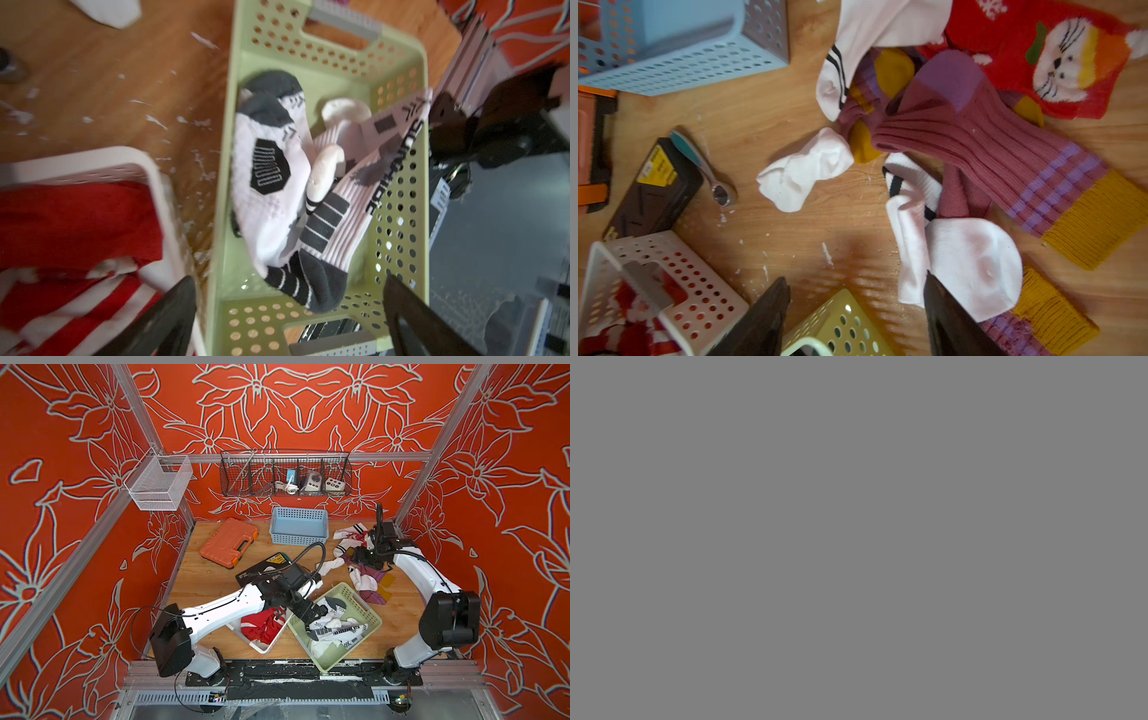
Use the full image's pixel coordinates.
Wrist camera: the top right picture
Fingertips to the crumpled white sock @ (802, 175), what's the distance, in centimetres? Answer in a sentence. The crumpled white sock @ (802, 175) is located 15.5 cm from the end effector's fingertips.
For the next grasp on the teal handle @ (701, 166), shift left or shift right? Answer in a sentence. The teal handle @ (701, 166) is positioned to the gripper's left.
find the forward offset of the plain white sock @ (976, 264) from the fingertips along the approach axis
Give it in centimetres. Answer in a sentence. In the gripper's forward direction, the gap from the tips to the plain white sock @ (976, 264) measures 5.9 cm.
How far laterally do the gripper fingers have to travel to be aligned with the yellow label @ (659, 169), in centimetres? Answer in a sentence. The left/right displacement of the yellow label @ (659, 169) relative to the tool tip is 30.2 cm to the left.
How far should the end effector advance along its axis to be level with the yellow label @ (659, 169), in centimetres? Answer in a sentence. Counting only the direction the gripper points, the yellow label @ (659, 169) is ahead of the jaw tips by 20.7 cm.
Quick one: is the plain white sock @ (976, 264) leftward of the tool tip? no
